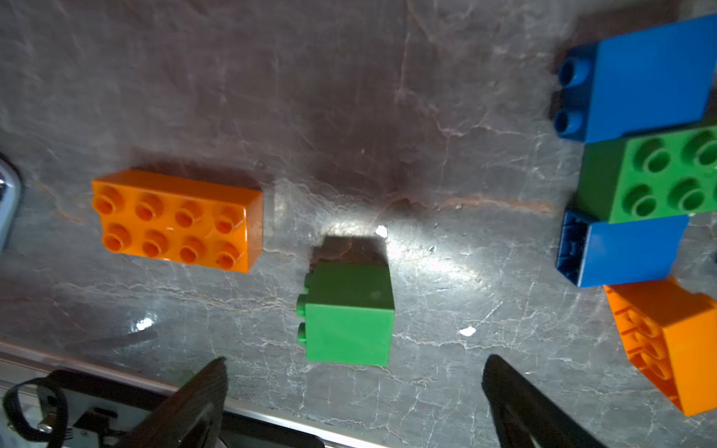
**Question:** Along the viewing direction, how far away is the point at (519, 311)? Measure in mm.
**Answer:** About 147 mm

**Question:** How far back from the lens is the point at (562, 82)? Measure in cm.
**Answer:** About 9.9 cm

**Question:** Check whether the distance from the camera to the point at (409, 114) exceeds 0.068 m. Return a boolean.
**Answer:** True

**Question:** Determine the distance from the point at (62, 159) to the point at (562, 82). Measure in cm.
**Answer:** About 21.9 cm

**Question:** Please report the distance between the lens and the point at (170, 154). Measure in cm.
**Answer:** About 11.9 cm

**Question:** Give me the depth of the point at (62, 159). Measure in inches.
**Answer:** About 4.8 in

